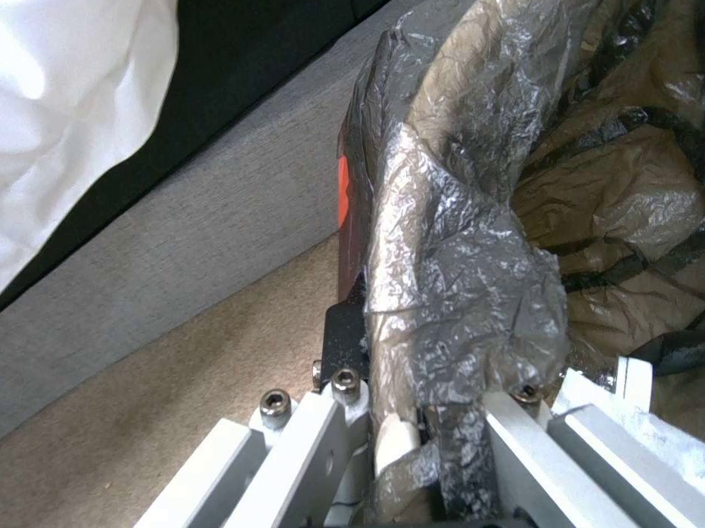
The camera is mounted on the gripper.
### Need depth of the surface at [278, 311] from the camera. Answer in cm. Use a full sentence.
From where the picture was taken, the surface at [278, 311] is about 40.0 cm away.

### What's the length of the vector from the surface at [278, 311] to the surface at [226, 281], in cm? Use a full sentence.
In the real scene, the surface at [278, 311] and the surface at [226, 281] are separated by 6.1 cm, point to point.

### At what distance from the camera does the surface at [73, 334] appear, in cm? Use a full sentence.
Seen from the camera, the surface at [73, 334] lies at a depth of 35.4 cm.

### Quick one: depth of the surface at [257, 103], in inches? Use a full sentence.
The surface at [257, 103] appears at a camera distance of 12.2 in.

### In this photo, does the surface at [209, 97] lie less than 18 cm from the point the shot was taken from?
No

